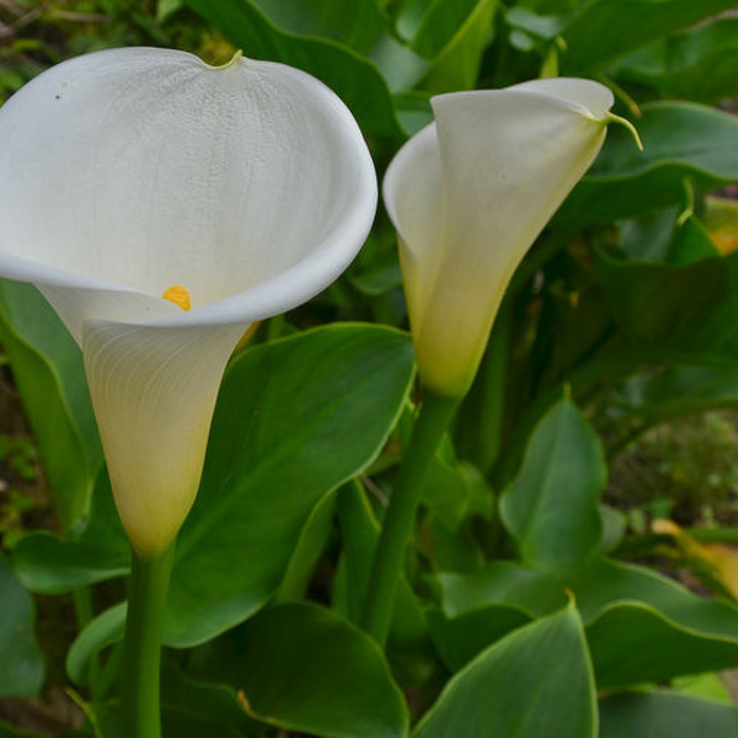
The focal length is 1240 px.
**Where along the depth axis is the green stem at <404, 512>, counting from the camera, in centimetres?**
41.8

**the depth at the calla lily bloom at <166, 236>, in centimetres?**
35.0

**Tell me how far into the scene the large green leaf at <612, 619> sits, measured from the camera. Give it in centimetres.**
47.0

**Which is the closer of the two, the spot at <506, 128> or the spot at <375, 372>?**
spot at <506, 128>

